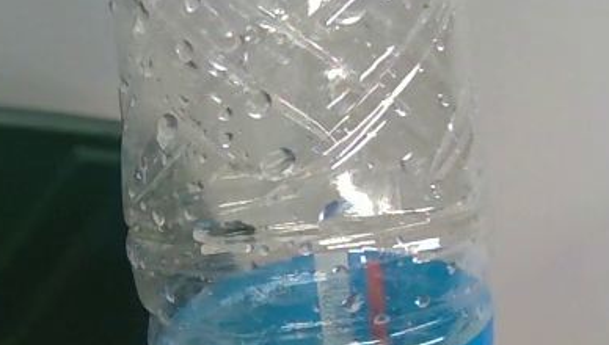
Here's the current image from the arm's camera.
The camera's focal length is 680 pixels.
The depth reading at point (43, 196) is 35.8 cm.
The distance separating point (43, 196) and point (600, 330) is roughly 70.5 cm.
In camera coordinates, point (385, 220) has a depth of 9.7 cm.
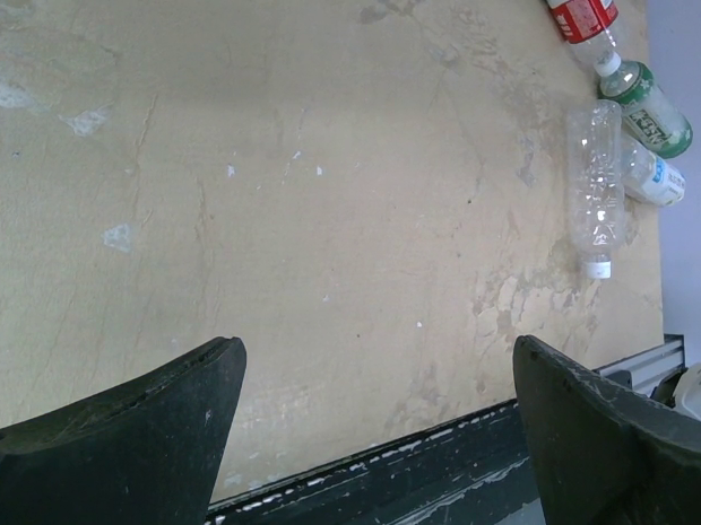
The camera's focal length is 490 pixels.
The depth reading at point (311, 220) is 38.4 cm.
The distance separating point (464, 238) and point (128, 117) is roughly 30.7 cm.
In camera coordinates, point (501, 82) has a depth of 52.0 cm.
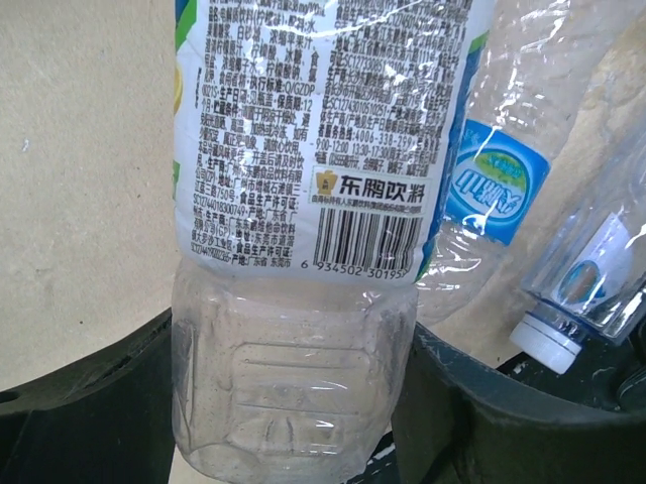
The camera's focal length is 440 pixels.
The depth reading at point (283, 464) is 11.3 cm.
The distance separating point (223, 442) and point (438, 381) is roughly 6.0 cm.
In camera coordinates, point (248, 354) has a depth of 10.1 cm.
